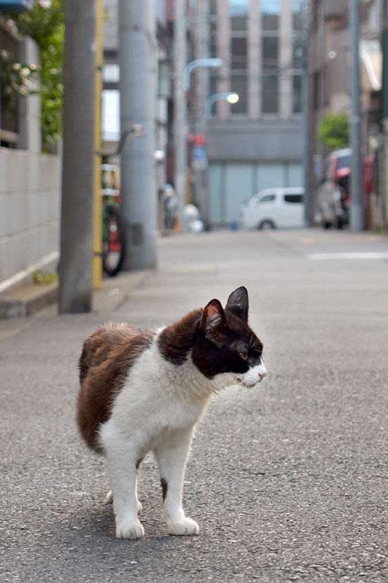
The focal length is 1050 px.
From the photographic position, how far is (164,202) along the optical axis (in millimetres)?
38757

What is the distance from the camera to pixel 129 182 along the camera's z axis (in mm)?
14619

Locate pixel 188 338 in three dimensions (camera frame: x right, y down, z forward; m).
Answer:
(-0.02, 0.14, 3.21)

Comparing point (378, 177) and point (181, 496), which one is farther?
point (378, 177)

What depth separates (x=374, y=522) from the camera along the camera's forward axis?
352cm

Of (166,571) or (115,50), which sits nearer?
(166,571)

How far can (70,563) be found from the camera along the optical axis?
10.3ft

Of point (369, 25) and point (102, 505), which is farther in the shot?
point (369, 25)

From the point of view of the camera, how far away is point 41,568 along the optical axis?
122 inches

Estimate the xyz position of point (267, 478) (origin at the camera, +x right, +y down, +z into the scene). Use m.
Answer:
(0.29, 0.73, 4.12)

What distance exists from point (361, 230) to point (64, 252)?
73.3ft

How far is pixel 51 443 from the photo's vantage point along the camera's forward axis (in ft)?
15.7

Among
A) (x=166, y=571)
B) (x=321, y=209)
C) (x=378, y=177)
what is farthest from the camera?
(x=321, y=209)

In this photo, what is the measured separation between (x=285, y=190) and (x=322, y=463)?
41.4m

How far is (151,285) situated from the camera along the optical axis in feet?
41.2

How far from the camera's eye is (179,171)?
3873cm

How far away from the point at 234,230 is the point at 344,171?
13.2 meters

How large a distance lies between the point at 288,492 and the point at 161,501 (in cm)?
48

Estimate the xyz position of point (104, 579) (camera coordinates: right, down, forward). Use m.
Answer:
(-0.25, 0.82, 2.99)

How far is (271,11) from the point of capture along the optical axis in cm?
6056

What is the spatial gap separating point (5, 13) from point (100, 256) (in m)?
2.75

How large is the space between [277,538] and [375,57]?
106ft

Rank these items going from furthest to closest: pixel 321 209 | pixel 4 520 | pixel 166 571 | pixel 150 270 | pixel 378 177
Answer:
pixel 321 209 → pixel 378 177 → pixel 150 270 → pixel 4 520 → pixel 166 571
